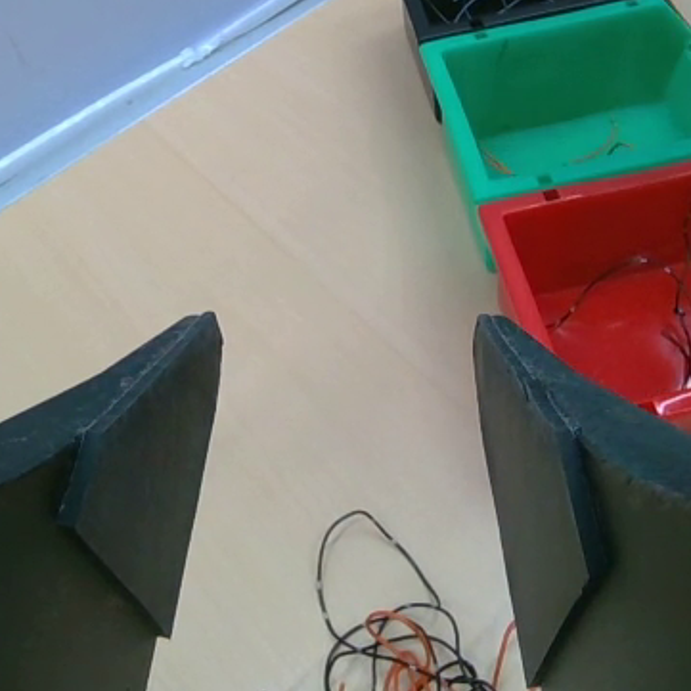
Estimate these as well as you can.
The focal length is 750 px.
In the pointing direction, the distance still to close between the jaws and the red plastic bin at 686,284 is 15 cm.
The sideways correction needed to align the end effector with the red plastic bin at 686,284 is 17 cm to the right.
